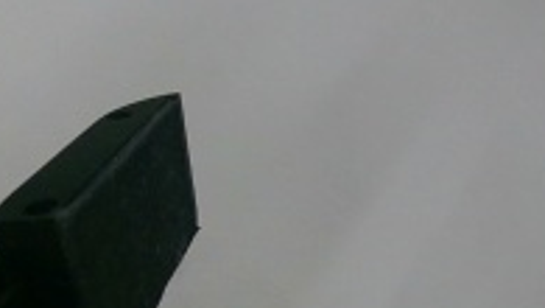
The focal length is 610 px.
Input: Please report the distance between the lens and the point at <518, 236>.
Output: ~21.7 cm
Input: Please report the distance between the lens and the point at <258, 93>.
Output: ~25.4 cm
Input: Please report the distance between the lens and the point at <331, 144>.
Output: ~24.1 cm
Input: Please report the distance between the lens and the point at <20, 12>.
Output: ~28.5 cm
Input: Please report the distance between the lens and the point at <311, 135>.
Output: ~24.4 cm
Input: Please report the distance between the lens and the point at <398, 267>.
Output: ~21.9 cm
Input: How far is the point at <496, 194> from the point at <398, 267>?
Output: ~4.8 cm
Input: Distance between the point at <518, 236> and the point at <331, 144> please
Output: ~8.1 cm
